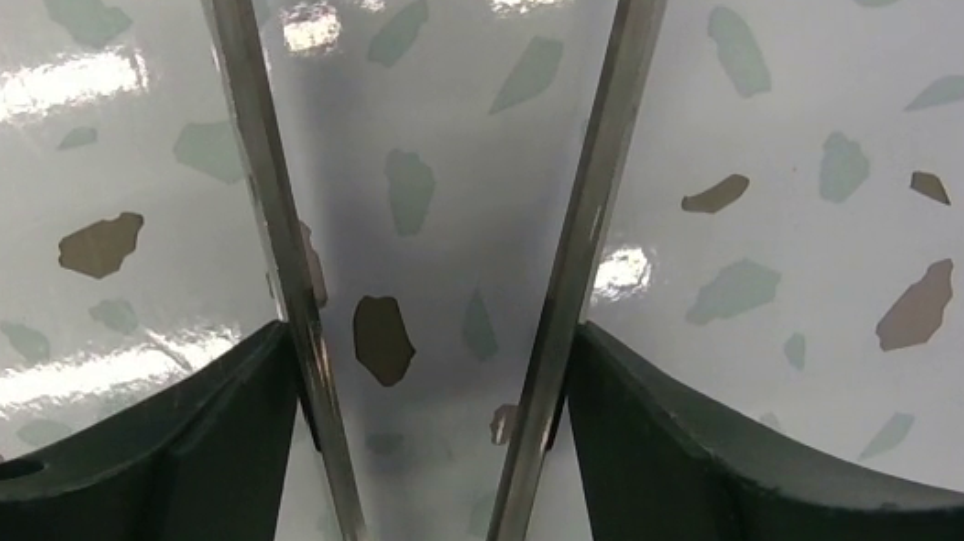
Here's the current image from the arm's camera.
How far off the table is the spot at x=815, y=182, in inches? about 0.0 in
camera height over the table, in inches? about 5.6 in
